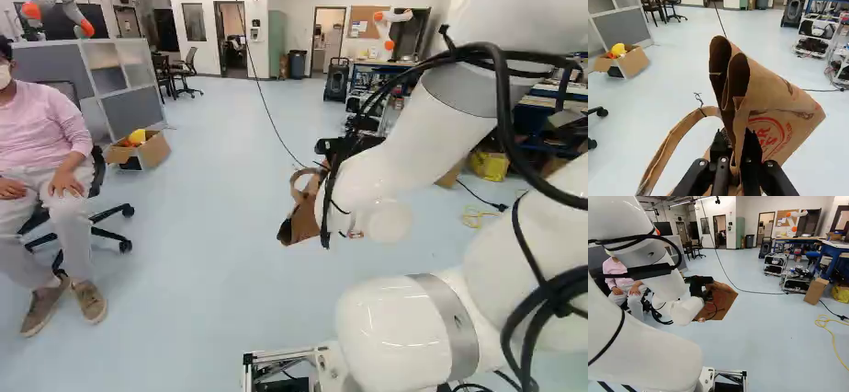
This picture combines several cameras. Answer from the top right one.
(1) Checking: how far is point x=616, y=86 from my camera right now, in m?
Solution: 1.937 meters
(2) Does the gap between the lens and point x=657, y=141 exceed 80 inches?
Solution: Nope
